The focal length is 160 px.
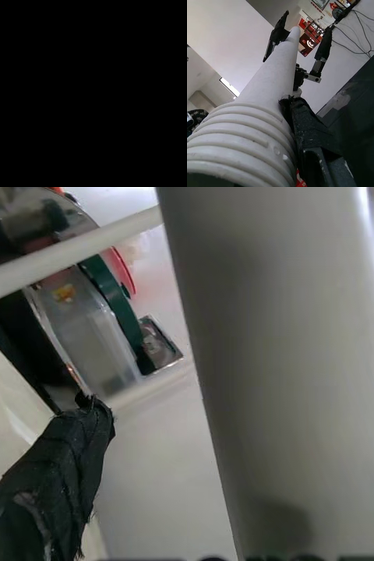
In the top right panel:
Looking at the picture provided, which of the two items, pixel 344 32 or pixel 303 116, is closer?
pixel 303 116

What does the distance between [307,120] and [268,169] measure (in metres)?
0.027

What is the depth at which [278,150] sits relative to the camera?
0.069 meters

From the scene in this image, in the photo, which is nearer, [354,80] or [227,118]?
[227,118]

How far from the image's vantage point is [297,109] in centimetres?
8.2

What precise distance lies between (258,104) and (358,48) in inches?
53.30

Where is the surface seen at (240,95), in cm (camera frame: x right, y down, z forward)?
(-2.4, 0.2, 9.5)

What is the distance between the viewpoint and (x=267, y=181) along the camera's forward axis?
0.199 feet

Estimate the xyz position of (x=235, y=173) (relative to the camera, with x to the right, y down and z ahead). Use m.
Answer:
(-0.016, 0.029, 0.057)

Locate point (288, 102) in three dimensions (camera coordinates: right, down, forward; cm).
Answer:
(0.4, 0.5, 9.2)

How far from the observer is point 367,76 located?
1.855 ft

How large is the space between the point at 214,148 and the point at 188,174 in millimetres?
15

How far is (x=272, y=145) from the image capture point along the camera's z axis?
0.226ft

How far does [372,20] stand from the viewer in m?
1.194

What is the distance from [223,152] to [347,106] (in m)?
0.453

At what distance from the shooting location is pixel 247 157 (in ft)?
0.202

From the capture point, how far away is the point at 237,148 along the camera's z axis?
62 millimetres

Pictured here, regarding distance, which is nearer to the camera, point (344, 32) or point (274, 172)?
point (274, 172)

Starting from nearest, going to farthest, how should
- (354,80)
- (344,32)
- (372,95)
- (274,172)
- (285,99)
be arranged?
(274,172)
(285,99)
(372,95)
(354,80)
(344,32)

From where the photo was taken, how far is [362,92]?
470 mm

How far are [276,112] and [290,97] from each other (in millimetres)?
23

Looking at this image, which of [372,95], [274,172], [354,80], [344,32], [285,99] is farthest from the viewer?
[344,32]

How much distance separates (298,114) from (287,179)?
29mm
